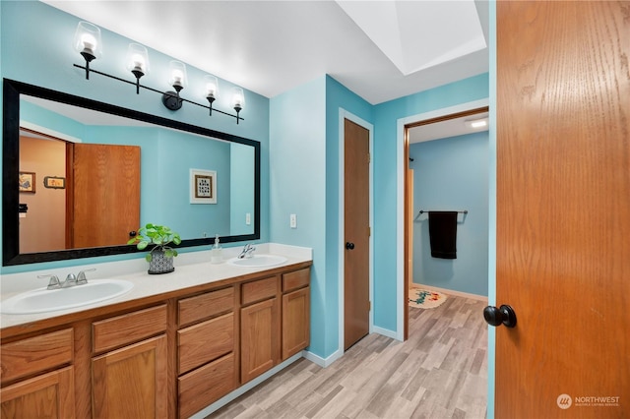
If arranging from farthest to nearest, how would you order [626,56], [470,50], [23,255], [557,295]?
1. [470,50]
2. [23,255]
3. [557,295]
4. [626,56]

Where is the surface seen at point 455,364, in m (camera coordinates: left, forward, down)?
(-1.16, 2.07, 1.28)

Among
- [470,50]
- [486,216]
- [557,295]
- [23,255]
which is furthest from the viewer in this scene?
[486,216]

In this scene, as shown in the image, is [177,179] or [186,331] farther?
[177,179]

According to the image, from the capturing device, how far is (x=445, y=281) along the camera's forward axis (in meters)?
3.87

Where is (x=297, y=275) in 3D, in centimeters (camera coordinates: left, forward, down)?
(14, 206, 55)

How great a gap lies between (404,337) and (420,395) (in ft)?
2.48

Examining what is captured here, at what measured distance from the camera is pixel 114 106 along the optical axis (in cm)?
160

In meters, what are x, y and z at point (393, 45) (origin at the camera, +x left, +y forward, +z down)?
(-0.58, 1.85, -1.22)

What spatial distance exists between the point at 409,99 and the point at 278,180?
152cm

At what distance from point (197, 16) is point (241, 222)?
151cm

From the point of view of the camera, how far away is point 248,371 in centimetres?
172

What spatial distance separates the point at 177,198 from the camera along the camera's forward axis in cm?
191

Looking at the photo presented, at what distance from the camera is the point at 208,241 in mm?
2066

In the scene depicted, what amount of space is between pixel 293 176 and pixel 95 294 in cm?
157

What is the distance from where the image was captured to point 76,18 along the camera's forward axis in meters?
1.47

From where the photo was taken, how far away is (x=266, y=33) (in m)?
1.61

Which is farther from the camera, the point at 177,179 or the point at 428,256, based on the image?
the point at 428,256

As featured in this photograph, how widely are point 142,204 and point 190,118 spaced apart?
0.75m

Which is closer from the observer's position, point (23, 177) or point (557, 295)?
point (557, 295)

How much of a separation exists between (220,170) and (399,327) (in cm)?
228

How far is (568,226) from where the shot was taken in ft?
1.86

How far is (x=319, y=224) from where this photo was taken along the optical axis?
2098 mm
